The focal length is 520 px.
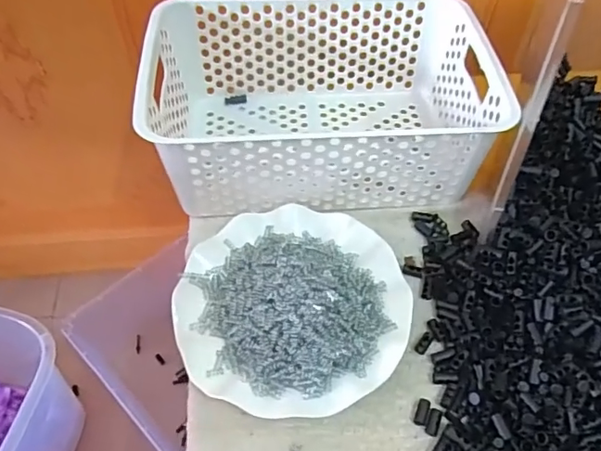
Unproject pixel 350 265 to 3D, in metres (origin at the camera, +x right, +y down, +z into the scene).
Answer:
(0.042, 0.034, 0.438)

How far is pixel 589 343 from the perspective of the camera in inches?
14.90

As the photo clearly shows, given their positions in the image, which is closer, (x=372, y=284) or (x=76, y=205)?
(x=372, y=284)

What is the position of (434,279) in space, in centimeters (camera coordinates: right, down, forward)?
(11.5, 4.7, 44.6)

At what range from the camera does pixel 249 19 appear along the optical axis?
53.4 centimetres

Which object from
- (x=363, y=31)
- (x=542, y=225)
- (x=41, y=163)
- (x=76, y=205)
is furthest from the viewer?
(x=76, y=205)

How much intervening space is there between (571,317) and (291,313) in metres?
0.212

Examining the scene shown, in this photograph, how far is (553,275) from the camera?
404mm

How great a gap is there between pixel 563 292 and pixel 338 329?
0.177 m

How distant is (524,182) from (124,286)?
641 millimetres

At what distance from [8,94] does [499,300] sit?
636mm

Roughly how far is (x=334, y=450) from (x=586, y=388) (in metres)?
0.179

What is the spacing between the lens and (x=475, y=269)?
430mm

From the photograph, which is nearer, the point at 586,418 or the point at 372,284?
the point at 586,418

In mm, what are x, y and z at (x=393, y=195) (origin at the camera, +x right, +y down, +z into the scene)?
(86, -28, 482)

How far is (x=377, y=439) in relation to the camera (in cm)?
37.4

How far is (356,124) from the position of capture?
0.577m

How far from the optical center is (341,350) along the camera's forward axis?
38.0 centimetres

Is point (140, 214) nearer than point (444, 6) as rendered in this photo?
No

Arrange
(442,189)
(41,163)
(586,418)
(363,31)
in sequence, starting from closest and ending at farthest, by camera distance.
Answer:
(586,418), (442,189), (363,31), (41,163)

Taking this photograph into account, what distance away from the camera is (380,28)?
550mm

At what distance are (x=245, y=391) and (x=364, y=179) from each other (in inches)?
8.03

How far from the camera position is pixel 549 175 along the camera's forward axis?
44.8 centimetres
